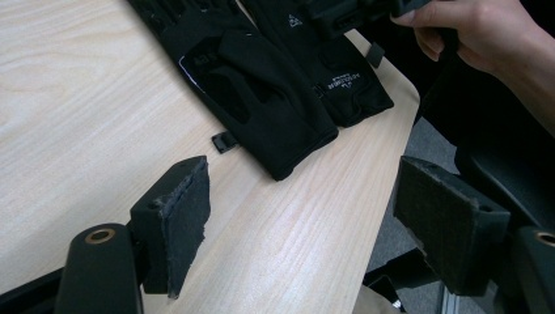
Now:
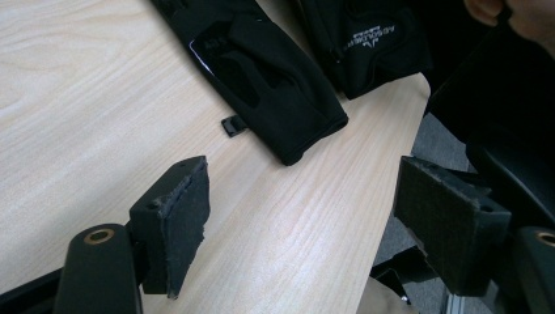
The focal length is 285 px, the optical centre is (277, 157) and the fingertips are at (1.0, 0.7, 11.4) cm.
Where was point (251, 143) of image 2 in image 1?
[241, 159]
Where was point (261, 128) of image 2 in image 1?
[251, 144]
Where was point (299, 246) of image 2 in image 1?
[290, 262]
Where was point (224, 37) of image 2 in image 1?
[214, 52]
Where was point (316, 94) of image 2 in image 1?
[305, 108]
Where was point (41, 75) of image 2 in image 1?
[28, 96]
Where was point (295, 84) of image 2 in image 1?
[285, 98]
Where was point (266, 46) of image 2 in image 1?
[256, 61]
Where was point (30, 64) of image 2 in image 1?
[17, 86]
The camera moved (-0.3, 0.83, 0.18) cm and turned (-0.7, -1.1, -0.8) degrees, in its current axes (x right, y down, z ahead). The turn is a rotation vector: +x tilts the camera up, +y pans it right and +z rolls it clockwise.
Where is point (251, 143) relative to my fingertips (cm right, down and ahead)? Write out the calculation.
Match in image 1: (241, 159)
Lens distortion: small
Without the rotation = (241, 159) rotated by (0.7, 1.1, 0.8) degrees = (247, 155)
Parallax in y = 155 − 143 = 12 px
Pixels from centre = 155 − 157 = -2 px
Depth = (focal length × move down − pixels from centre × move ahead) / parallax = (285 × 0.83 − (-2) × 0.18) / 12 = (236.55 − (-0.36)) / 12 = 236.91 / 12 = 19.7 cm
Right of the camera = (x − centre x) × depth / focal length = (251 − 277) × 19.7 / 285 = -1.8 cm
Down from the camera = (y − centre y) × depth / focal length = (143 − 157) × 19.7 / 285 = -1.0 cm
From the fingertips = (right, down, depth) − fingertips = (-1.8, -1.0, 19.7) − (1.0, 0.7, 11.4) = (-2.8, -1.7, 8.3) cm
Would the fingertips close on that exact spot? no
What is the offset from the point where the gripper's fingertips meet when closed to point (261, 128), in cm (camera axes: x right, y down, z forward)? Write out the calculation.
Match in image 1: (251, 144)
Lens distortion: small
Without the rotation = (251, 144) rotated by (0.7, 1.1, 0.8) degrees = (257, 140)
Parallax in y = 140 − 128 = 12 px
Pixels from centre = 140 − 157 = -17 px
Depth = (focal length × move down − pixels from centre × move ahead) / parallax = (285 × 0.83 − (-17) × 0.18) / 12 = (236.55 − (-3.06)) / 12 = 239.61 / 12 = 20.0 cm
Right of the camera = (x − centre x) × depth / focal length = (261 − 277) × 20.0 / 285 = -1.1 cm
Down from the camera = (y − centre y) × depth / focal length = (128 − 157) × 20.0 / 285 = -2.0 cm
From the fingertips = (right, down, depth) − fingertips = (-1.1, -2.0, 20.0) − (1.0, 0.7, 11.4) = (-2.1, -2.7, 8.6) cm
Would the fingertips close on that exact spot? no
